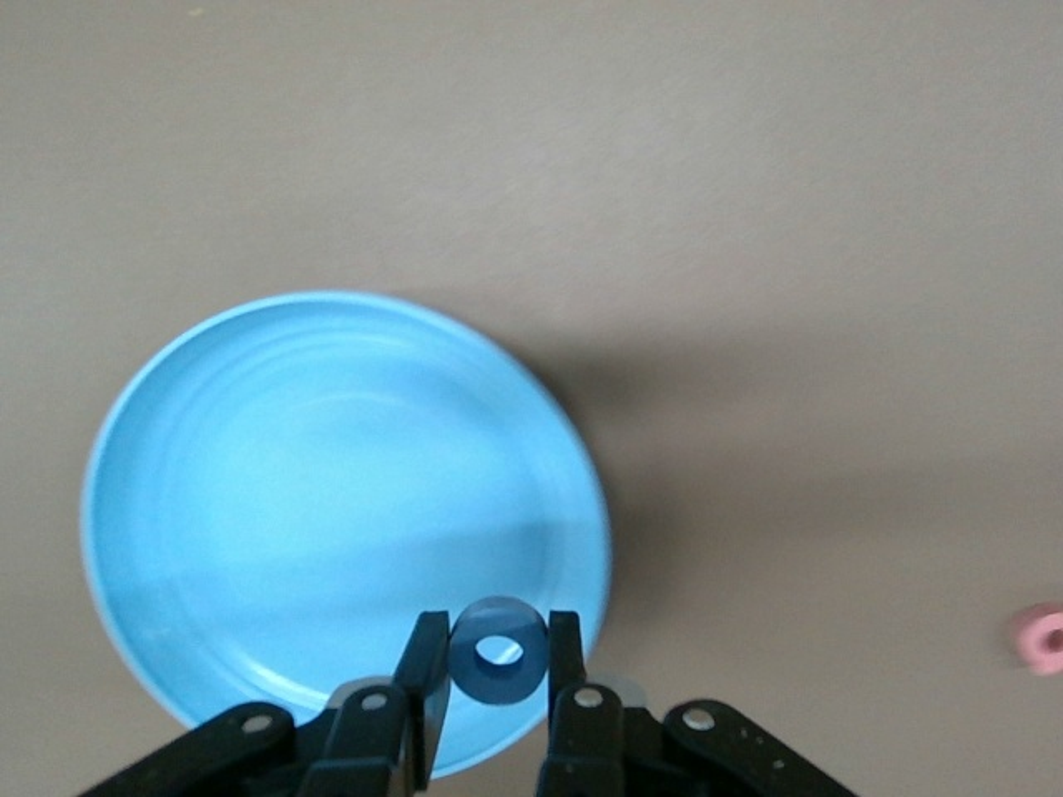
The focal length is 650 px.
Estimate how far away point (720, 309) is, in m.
0.242
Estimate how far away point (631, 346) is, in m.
0.246
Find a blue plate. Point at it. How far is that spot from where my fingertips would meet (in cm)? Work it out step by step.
Where the fingertips would meet: at (496, 649), depth ≈ 16.4 cm
Blue plate: at (329, 465), depth ≈ 25.3 cm
Ahead = object depth - fingertip depth = 25.3 - 16.4 = 8.9 cm
Right of the fingertips ≈ -7.1 cm
Down from the fingertips ≈ -3.9 cm
Total distance = √(ahead² + right² + down²) = √(8.9² + (-7.1)² + (-3.9)²) = 12.0 cm
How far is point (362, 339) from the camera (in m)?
0.238
